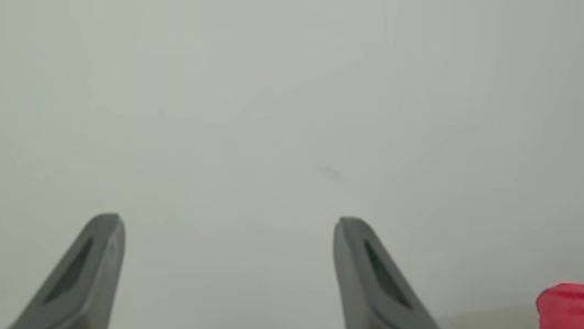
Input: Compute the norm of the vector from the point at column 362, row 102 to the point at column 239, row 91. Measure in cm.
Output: It comes to 12.6 cm.
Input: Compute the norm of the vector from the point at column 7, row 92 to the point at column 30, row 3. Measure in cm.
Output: It comes to 9.6 cm.
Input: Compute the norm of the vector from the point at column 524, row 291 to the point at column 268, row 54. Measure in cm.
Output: It comes to 39.1 cm.
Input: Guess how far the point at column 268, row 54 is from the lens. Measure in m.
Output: That's 0.543 m.
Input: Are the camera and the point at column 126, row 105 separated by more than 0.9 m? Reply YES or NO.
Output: NO
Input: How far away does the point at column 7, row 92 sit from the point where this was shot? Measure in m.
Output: Close to 0.540 m.
